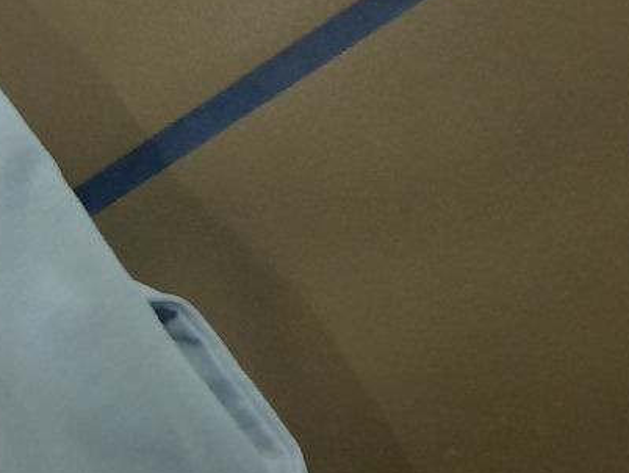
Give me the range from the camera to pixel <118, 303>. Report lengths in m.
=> Maybe 0.180 meters.
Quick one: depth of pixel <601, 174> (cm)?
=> The depth is 17.4 centimeters.
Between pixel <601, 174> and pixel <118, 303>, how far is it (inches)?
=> Looks like 4.7 inches.
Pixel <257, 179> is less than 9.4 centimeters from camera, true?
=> no
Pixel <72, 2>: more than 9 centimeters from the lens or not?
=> yes
